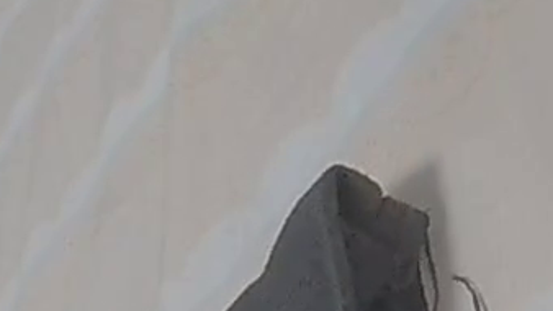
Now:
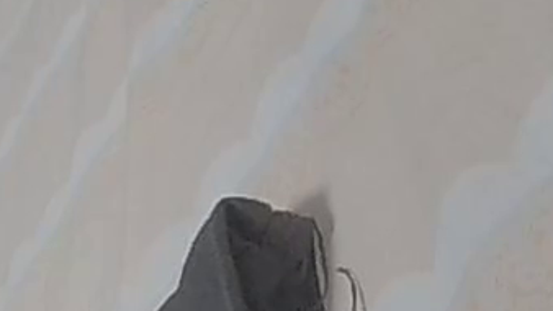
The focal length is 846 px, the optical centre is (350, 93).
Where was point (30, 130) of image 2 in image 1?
[47, 99]
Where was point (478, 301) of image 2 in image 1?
out of view
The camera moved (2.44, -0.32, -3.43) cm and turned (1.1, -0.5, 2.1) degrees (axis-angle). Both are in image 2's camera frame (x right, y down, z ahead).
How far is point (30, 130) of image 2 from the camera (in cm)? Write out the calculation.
Same point in image 1: (47, 99)
Lens distortion: too large to triangulate
Estimated depth ≈ 36.0 cm
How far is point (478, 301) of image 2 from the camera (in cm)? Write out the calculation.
Same point in image 1: out of view, so can't triangulate
Estimated depth ≈ 15.4 cm
